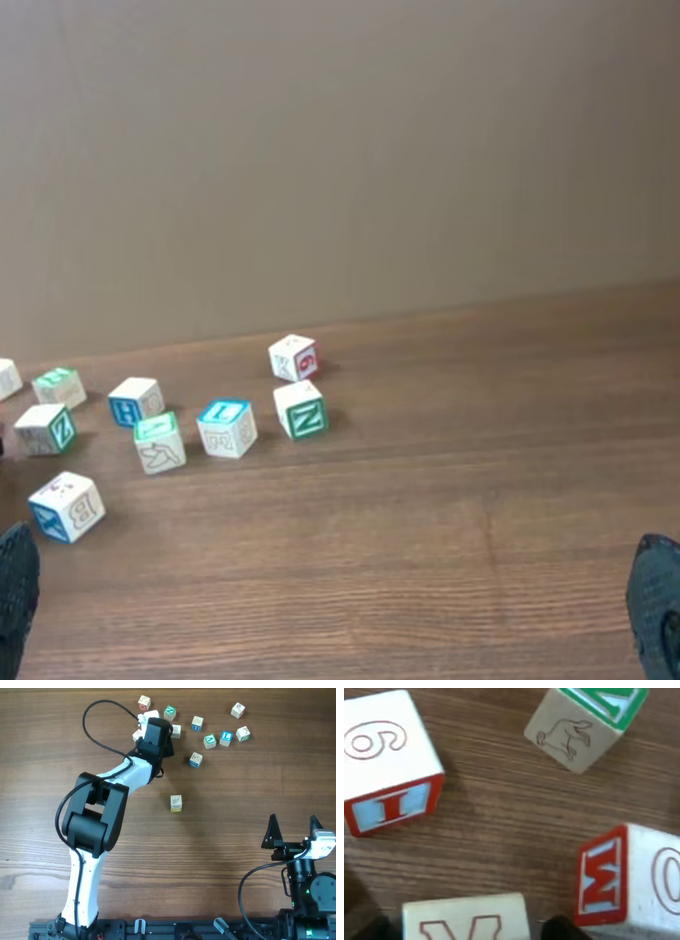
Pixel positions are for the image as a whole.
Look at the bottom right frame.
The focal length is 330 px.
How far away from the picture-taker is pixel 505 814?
0.128 m

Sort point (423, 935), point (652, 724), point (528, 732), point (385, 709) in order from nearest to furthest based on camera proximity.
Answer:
point (423, 935) → point (385, 709) → point (528, 732) → point (652, 724)

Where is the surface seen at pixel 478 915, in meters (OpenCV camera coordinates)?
(-0.008, 0.025, 0.079)

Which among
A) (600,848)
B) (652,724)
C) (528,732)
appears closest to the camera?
(600,848)

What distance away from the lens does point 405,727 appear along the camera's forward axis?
0.308 ft

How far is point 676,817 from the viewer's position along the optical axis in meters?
0.154

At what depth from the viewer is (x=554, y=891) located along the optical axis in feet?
0.402

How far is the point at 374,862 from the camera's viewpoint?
0.345 ft

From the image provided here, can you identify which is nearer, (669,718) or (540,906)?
(540,906)

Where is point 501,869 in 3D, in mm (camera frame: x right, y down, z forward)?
(-4, 20, 119)

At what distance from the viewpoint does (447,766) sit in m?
0.128

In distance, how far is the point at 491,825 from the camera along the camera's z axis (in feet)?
0.408

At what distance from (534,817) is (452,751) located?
0.042m

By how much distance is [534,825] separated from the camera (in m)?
0.130

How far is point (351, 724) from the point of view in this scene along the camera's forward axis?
89 mm

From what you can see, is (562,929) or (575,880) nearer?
(562,929)

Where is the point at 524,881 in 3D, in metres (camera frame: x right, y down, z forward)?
(0.004, 0.025, 0.120)

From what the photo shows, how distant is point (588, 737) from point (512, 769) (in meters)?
0.032

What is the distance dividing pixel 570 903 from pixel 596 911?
0.054ft

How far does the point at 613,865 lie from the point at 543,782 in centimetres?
4.9

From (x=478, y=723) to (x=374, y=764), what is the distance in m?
0.064
